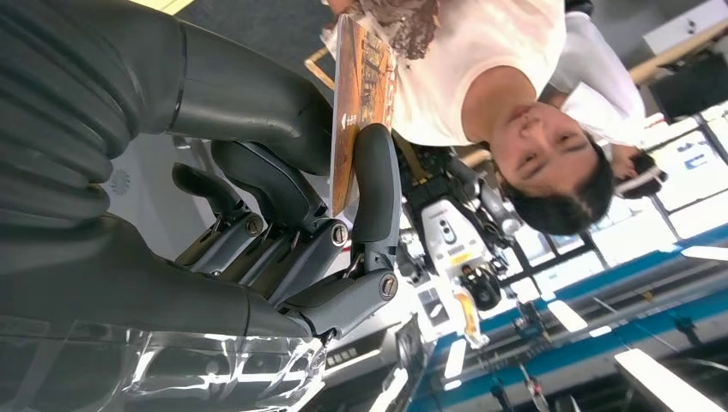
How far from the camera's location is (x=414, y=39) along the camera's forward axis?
69.0 centimetres

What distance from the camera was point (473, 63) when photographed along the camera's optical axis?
25.88 inches

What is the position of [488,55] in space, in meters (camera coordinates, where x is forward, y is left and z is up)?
(0.652, -0.224, 0.276)

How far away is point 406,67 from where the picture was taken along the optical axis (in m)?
0.712

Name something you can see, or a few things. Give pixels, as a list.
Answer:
- brown-orange printed card (359, 95)

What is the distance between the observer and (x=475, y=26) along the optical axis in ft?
2.157

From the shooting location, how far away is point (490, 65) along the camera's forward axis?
0.648 meters

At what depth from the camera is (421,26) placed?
681mm

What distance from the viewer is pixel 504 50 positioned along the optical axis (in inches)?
25.66

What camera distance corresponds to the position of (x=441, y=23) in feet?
2.227
